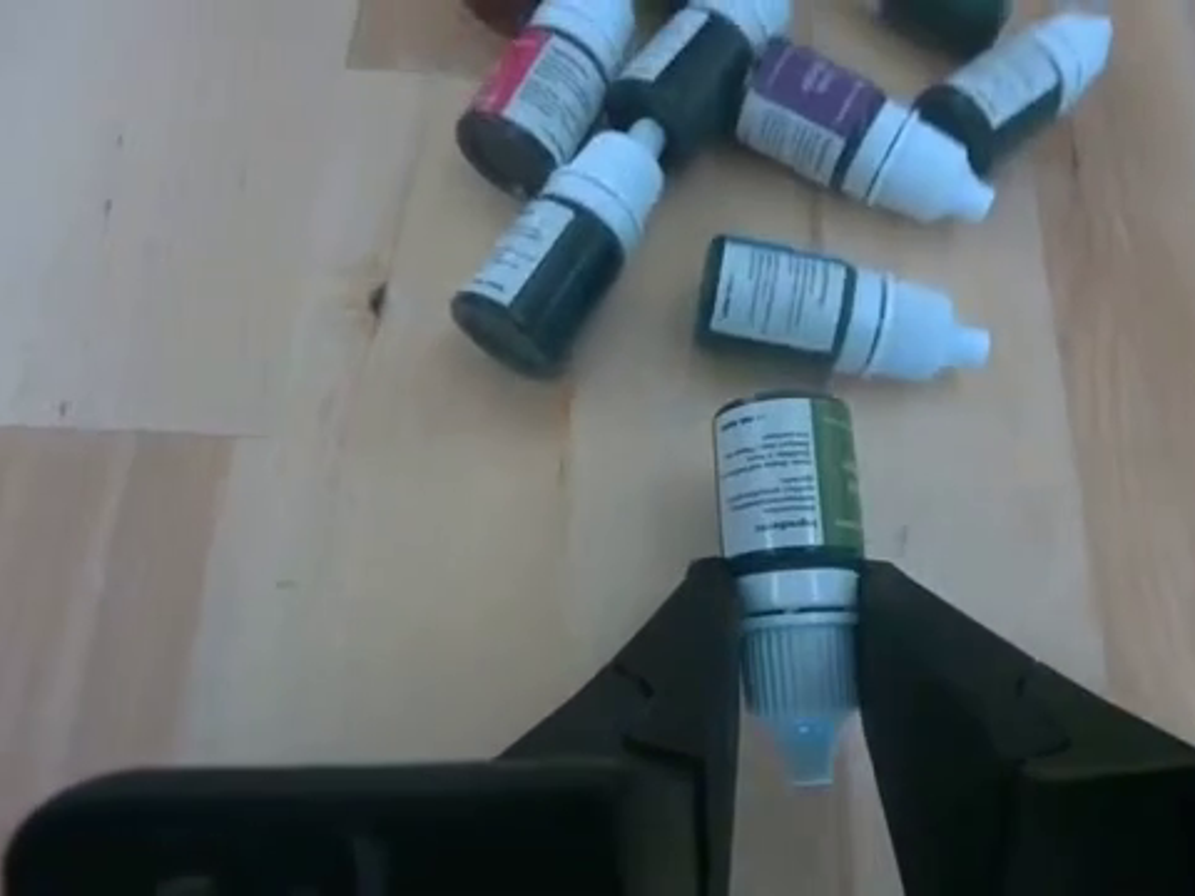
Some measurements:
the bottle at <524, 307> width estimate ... 0.6 inches
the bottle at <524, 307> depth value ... 4.7 inches
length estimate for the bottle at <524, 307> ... 1.9 inches
